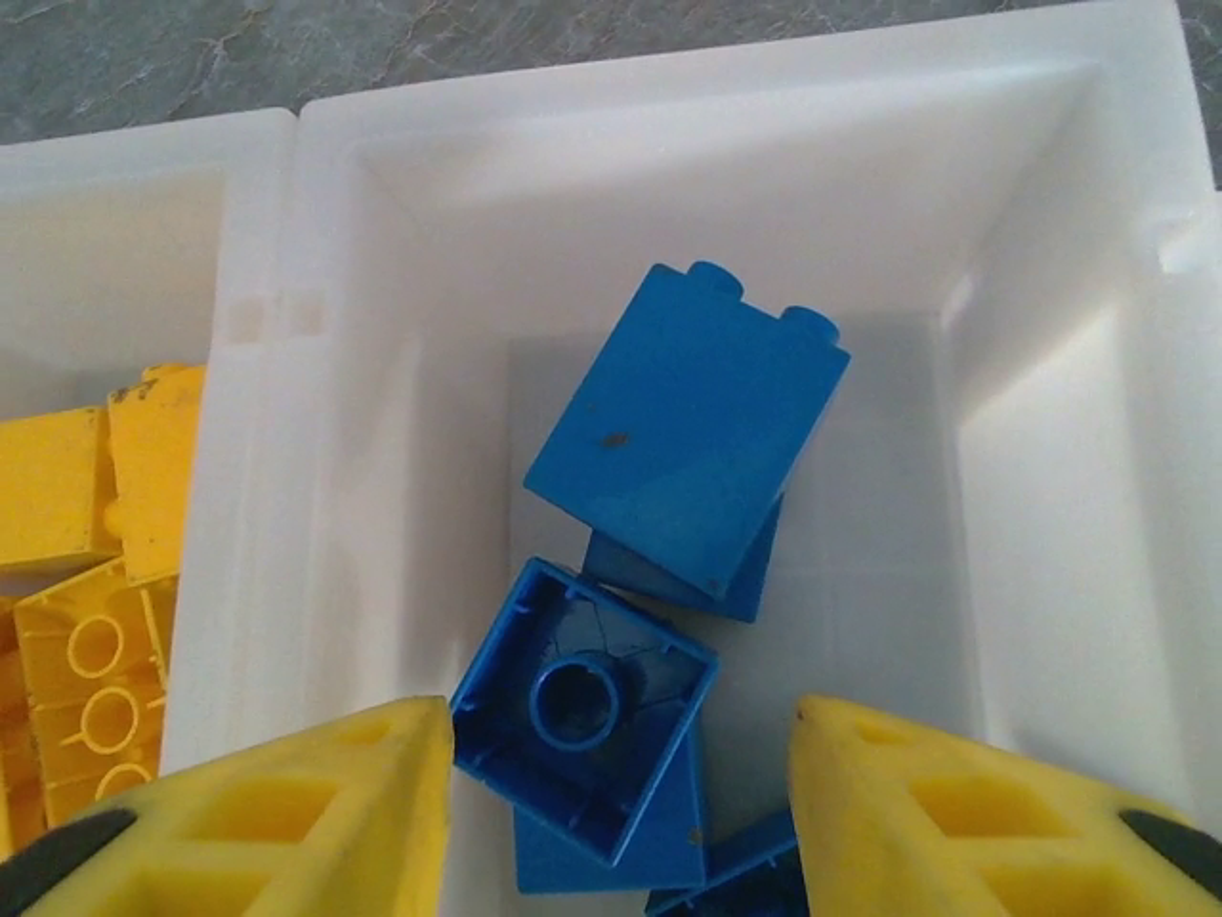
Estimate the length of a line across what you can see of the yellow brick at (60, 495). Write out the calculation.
Physical span: about 3.4 cm
Edge pixels: (60, 413), (60, 572)
Span in the image = 572 - 413 = 159 px
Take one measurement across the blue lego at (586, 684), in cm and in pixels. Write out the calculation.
Physical span: about 3.1 cm
Edge pixels: (520, 807), (630, 605)
Span in the image = sqrt((630 - 520)^2 + (807 - 605)^2) = 230 px
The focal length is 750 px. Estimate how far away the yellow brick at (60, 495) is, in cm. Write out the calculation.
Depth = focal length * physical span / span in the image = 750 * 3.4 / 159 = 16.0 cm
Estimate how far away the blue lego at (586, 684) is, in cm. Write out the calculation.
Depth = focal length * physical span / span in the image = 750 * 3.1 / 230 = 10.1 cm
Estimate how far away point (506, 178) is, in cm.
10.6
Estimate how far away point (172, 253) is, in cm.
12.7
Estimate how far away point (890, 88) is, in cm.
9.7
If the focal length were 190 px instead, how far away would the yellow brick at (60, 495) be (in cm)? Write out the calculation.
Depth = focal length * physical span / span in the image = 190 * 3.4 / 159 = 4.1 cm
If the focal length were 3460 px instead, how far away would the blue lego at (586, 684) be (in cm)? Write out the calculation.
Depth = focal length * physical span / span in the image = 3460 * 3.1 / 230 = 46.6 cm
